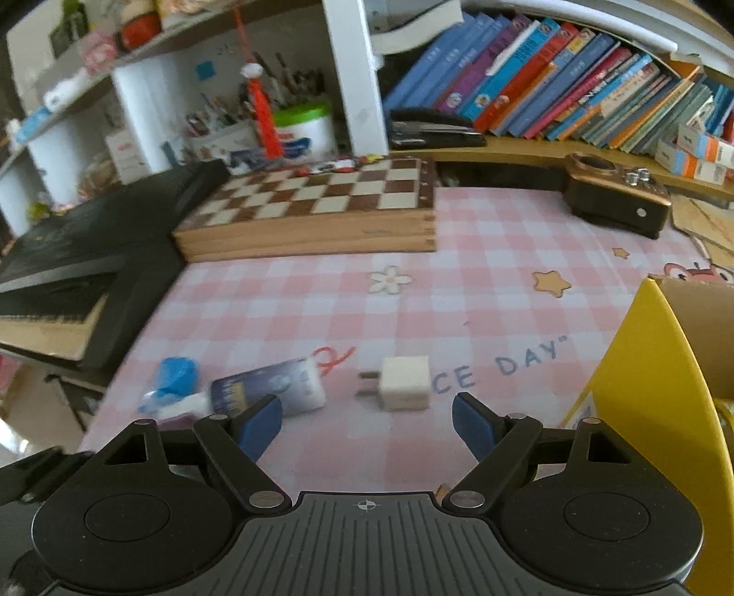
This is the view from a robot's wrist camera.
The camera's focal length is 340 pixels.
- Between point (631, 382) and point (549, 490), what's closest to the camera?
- Point (549, 490)
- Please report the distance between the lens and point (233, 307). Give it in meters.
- 0.292 metres
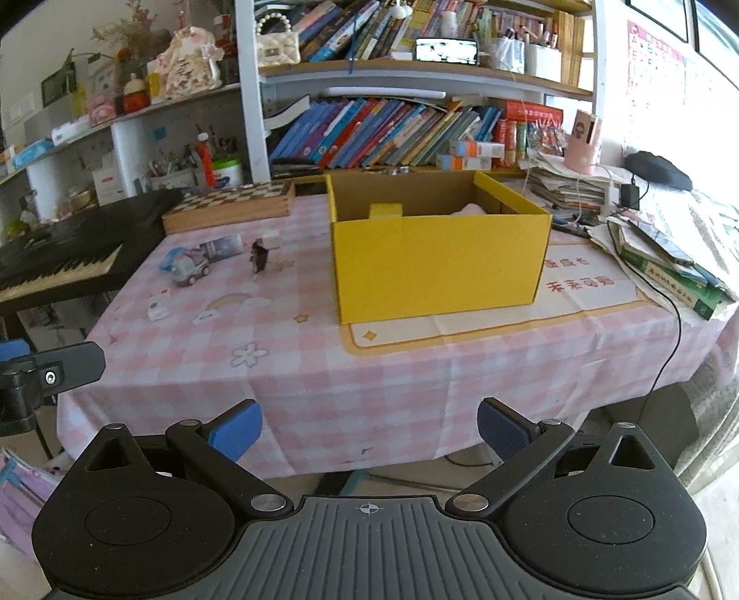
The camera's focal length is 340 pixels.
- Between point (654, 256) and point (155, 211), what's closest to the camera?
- Point (654, 256)
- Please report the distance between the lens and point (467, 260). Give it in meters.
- 0.341 metres
